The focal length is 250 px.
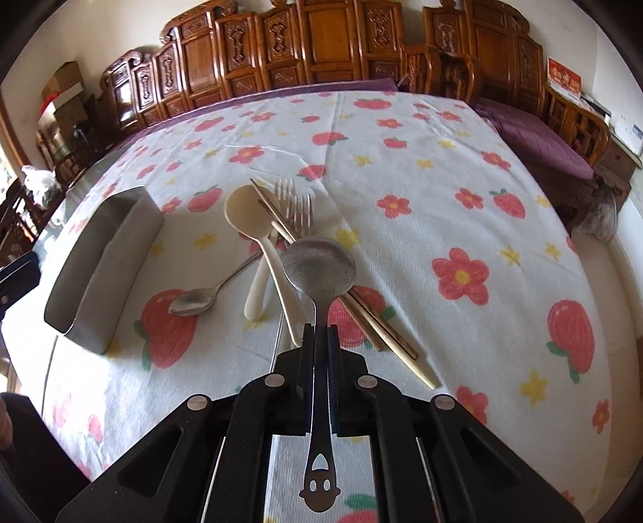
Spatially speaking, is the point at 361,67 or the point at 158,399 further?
the point at 361,67

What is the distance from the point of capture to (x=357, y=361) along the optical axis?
0.095 meters

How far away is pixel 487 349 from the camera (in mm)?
146

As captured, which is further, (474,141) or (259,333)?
(474,141)

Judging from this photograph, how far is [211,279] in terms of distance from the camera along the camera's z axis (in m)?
0.211

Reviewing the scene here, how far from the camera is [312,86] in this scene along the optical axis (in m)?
0.888

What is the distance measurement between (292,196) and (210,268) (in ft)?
0.374

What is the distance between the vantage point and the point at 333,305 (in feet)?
0.603

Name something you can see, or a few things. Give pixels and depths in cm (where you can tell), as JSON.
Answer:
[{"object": "large metal spoon", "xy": [320, 266], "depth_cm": 13.8}, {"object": "small metal spoon", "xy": [193, 302], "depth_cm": 19.6}, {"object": "white spoon", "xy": [245, 213], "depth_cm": 22.8}, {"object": "tray", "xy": [101, 258]}]

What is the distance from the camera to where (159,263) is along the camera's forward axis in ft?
0.767

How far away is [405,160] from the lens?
28.2cm

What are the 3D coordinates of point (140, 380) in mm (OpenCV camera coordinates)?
(-158, 96, 160)

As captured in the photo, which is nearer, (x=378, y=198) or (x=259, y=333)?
(x=259, y=333)

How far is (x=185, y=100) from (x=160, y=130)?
0.757 metres

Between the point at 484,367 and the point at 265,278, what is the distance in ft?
0.614

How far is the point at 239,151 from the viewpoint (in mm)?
347

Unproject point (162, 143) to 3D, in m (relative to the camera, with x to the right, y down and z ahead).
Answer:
(-0.407, -0.332, 0.481)

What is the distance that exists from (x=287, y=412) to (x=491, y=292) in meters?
0.186
